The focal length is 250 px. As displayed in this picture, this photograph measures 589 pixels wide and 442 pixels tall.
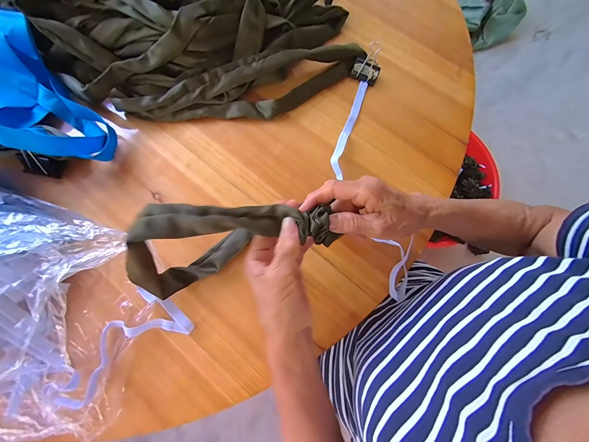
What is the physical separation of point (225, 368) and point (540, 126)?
1.760m

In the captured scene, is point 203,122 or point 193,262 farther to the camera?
point 203,122

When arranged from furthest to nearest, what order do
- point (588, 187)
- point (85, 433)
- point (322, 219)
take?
point (588, 187) → point (85, 433) → point (322, 219)

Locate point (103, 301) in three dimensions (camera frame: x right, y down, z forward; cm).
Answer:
(-24.6, 10.4, 32.1)

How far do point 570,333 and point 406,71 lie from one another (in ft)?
1.309

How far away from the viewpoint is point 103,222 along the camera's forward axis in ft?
1.123

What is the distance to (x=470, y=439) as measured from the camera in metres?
0.162

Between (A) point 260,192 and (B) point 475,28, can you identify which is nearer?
(A) point 260,192

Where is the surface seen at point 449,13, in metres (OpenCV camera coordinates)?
(0.271, -0.364, 0.436)

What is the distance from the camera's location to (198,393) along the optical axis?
29.4cm

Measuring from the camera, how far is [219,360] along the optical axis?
11.96 inches

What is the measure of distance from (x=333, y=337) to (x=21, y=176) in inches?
19.60

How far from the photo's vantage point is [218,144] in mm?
378

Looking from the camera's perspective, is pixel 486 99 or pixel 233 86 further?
pixel 486 99

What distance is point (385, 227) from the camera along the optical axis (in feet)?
0.781

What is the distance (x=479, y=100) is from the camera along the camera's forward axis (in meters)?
1.291

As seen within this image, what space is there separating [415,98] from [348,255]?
0.902ft

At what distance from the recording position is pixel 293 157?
1.211 ft

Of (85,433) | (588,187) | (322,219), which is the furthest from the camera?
(588,187)

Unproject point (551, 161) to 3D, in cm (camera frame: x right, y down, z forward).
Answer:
(128.4, -29.8, 124.5)

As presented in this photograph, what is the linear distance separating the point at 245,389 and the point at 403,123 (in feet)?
1.396

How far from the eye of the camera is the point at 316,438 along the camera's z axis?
0.799ft

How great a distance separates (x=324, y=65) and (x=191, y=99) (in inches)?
8.74
